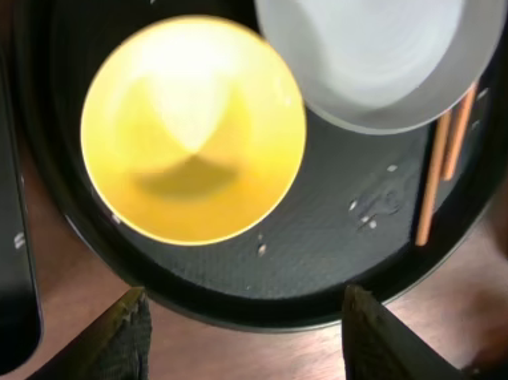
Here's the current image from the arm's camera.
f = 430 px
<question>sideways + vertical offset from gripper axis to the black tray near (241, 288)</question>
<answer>0.2 inches left, 5.6 inches down.</answer>
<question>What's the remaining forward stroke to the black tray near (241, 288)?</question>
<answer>6.3 inches.</answer>
